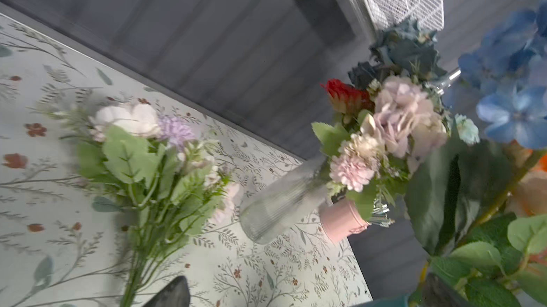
**Question:** For someone standing across from the camera and looking straight back at it, is the red bloom @ x=350, y=100 to the left or right of the white-bloomed flower @ x=135, y=117?
**Answer:** left

**Question:** Mirror this picture across its vertical midline: is the white-bloomed flower @ x=135, y=117 now right or left of centre?
**Answer:** right

